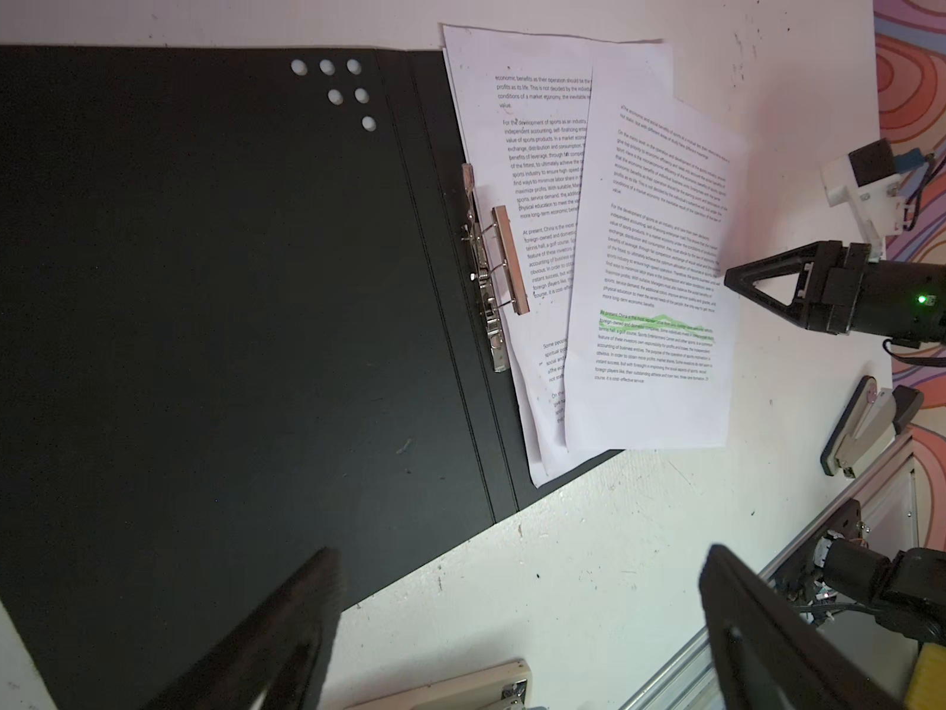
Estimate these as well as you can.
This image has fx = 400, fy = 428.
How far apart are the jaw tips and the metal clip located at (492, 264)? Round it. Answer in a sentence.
It's 22 centimetres.
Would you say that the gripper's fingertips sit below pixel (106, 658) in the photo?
No.
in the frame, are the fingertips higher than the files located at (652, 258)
No.
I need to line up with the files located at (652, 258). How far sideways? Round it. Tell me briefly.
13 centimetres to the right, more or less.
